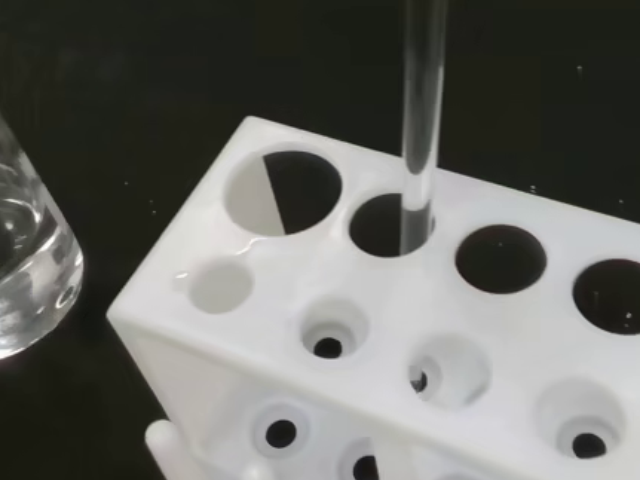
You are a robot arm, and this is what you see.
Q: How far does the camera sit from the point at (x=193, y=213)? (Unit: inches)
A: 9.2 in
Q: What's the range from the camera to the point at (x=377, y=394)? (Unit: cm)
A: 19.5 cm
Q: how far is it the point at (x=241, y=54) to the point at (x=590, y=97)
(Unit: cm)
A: 15.2 cm
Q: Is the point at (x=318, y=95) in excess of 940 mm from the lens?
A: No
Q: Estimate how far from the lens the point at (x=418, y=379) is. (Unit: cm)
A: 20.9 cm
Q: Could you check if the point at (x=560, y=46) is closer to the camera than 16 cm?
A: No
